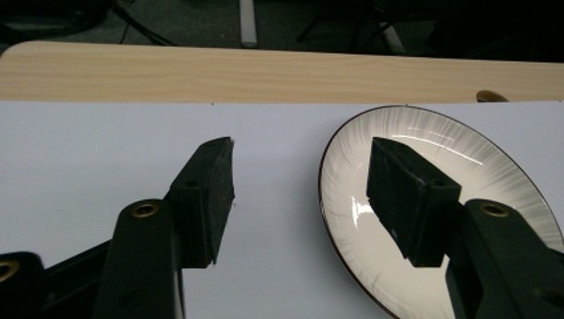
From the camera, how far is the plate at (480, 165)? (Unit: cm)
24.9 centimeters

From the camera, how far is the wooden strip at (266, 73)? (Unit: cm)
32.5 centimeters

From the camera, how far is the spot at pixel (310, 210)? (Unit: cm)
22.1 centimeters

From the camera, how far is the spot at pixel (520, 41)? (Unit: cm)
110.3 centimeters

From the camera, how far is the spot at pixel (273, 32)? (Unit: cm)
136.6 centimeters

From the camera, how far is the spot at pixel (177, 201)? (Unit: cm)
7.3 centimeters

